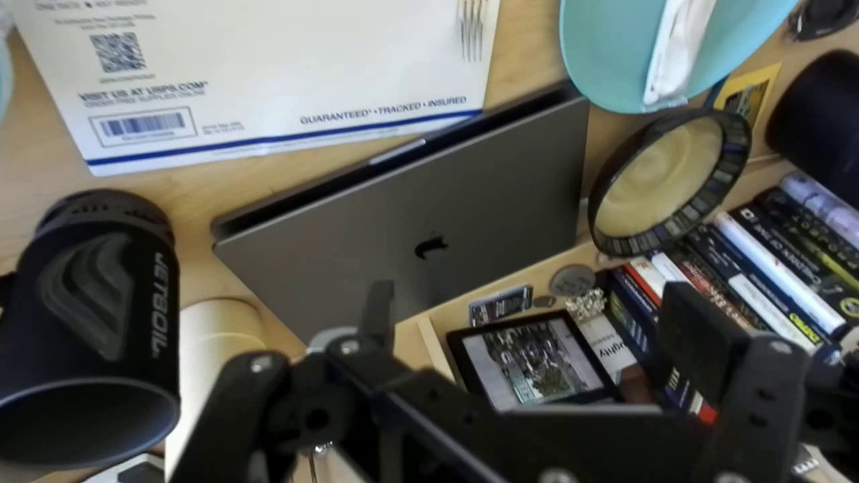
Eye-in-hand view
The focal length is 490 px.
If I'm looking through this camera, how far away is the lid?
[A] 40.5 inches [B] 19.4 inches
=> B
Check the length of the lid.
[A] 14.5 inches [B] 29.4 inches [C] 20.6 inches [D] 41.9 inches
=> A
